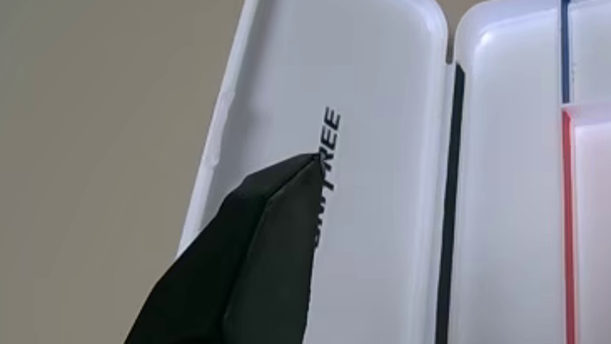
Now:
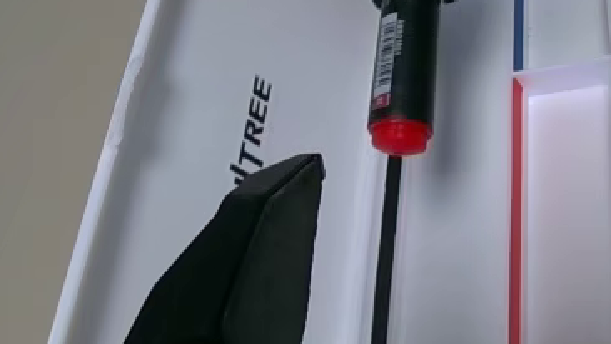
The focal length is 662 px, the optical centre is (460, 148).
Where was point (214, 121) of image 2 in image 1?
[293, 146]
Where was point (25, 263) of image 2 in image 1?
[92, 283]
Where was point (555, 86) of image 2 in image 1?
[601, 117]
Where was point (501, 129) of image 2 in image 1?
[551, 156]
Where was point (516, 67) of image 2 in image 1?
[564, 100]
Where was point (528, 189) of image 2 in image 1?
[578, 211]
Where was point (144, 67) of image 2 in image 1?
[235, 97]
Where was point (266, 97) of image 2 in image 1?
[335, 126]
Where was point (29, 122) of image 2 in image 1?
[93, 152]
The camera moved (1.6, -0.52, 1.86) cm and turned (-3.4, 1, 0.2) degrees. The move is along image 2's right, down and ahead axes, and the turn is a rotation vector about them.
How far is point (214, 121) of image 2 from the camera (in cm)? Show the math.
Match in image 1: (293, 146)
Lens distortion: small
Corrected for the turn = (293, 146) rotated by (3.4, -1, -0.2) degrees = (280, 107)
Disparity in x = 280 − 214 = 66 px
Pixels from centre = 280 − 460 = -180 px
Depth = (focal length × move right − pixels from centre × move ahead) / disparity = (662 × 1.6 − (-180) × 1.86) / 66 = (1059.2 − (-334.8)) / 66 = 1394 / 66 = 21.1 cm
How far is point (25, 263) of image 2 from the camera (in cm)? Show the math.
Match in image 1: (92, 283)
Lens distortion: small
Corrected for the turn = (92, 283) rotated by (3.4, -1, -0.2) degrees = (81, 245)
Disparity in x = 81 − 25 = 56 px
Pixels from centre = 81 − 460 = -379 px
Depth = (focal length × move right − pixels from centre × move ahead) / disparity = (662 × 1.6 − (-379) × 1.86) / 56 = (1059.2 − (-704.94)) / 56 = 1764.14 / 56 = 31.5 cm
